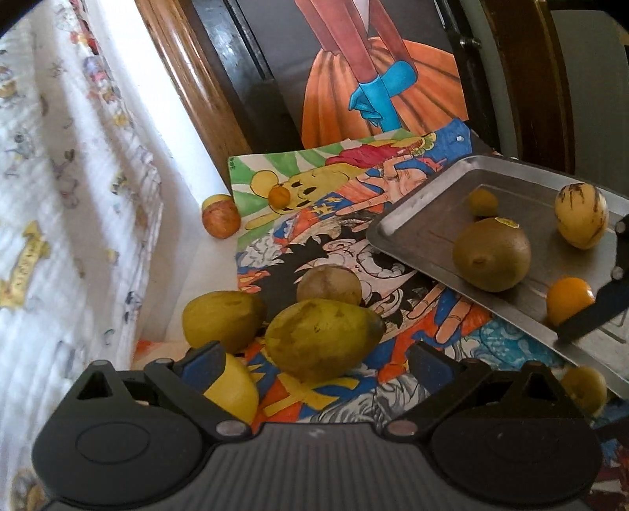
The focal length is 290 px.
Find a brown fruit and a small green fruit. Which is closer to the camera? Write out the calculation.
Brown fruit: pixel (329, 285), depth: about 20.5 cm
Small green fruit: pixel (484, 203), depth: about 23.7 cm
Compare the depths: 20.5 < 23.7
Closer: brown fruit
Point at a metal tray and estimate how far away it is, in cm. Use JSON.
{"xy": [409, 228], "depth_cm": 28.3}
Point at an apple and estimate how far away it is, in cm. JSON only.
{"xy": [221, 216], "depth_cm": 43.4}
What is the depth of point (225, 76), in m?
0.59
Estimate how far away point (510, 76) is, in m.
0.63
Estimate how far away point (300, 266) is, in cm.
31.0
